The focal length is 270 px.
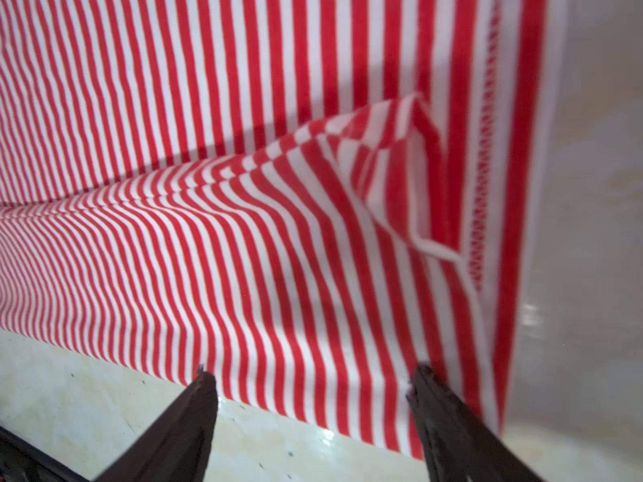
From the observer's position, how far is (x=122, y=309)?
6.39 inches

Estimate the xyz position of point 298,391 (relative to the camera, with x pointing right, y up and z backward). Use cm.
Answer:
(-1.1, -6.4, -12.4)

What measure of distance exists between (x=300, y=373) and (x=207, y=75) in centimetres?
12.2

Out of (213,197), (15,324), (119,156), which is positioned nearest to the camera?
(213,197)

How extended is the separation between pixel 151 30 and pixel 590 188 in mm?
158

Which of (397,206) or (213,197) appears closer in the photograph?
(397,206)

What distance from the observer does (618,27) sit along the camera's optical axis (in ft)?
0.21

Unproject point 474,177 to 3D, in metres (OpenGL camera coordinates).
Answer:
(0.045, 0.017, -0.079)

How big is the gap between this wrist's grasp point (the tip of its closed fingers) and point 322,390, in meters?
0.03

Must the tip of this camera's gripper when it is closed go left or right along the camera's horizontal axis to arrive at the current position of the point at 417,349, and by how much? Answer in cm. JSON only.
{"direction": "right", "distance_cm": 3.6}

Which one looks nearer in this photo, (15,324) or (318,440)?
(318,440)

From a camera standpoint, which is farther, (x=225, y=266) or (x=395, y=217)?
(x=225, y=266)

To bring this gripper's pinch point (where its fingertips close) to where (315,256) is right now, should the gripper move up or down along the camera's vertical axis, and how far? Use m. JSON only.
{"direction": "up", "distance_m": 0.043}

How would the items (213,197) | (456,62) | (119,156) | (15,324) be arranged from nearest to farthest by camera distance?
(456,62) < (213,197) < (119,156) < (15,324)

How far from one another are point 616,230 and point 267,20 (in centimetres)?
11.8

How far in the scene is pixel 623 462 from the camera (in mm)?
87

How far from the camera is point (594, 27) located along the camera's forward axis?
65mm

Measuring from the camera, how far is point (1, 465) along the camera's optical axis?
316mm

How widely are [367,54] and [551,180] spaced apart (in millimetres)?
62

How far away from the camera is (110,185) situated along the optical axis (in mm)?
136

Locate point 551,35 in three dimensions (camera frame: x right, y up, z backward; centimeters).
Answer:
(5.6, 4.7, -6.6)

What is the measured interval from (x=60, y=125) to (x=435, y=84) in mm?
184

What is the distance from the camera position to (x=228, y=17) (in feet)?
0.31

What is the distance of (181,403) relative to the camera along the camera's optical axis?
0.259 feet

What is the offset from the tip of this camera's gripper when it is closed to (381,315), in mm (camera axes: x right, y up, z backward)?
(23, 23, -4)

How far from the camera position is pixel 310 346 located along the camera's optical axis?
4.59 inches
